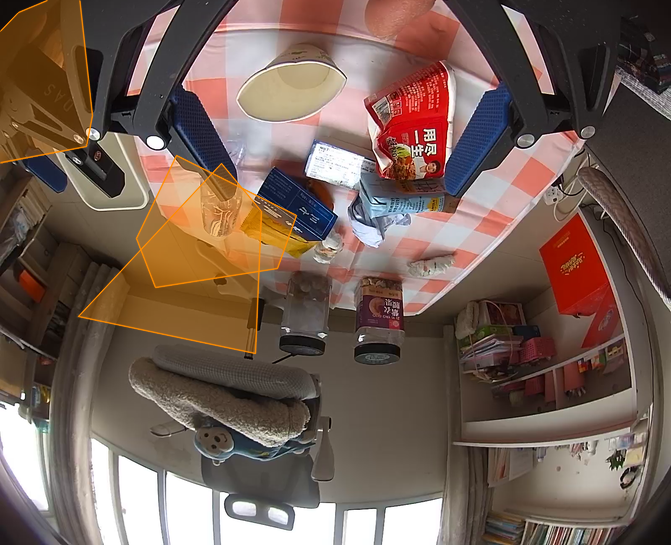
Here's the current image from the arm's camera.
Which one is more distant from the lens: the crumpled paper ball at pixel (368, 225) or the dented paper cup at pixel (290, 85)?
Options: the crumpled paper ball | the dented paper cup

the crumpled paper ball

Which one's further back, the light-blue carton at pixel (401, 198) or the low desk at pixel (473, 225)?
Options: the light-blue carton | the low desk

the low desk

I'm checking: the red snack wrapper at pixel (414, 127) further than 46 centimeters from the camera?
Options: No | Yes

No

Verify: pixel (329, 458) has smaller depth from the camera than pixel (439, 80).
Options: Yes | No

No

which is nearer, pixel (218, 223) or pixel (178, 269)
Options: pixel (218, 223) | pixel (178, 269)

pixel (218, 223)

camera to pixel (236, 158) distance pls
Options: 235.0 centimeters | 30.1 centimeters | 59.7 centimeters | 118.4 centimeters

30.1 centimeters

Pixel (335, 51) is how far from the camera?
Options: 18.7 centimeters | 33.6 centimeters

18.7 centimeters

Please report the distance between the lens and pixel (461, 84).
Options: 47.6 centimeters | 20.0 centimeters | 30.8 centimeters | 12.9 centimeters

20.0 centimeters

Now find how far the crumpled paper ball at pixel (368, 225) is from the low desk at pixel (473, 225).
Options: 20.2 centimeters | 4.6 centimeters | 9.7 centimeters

20.2 centimeters

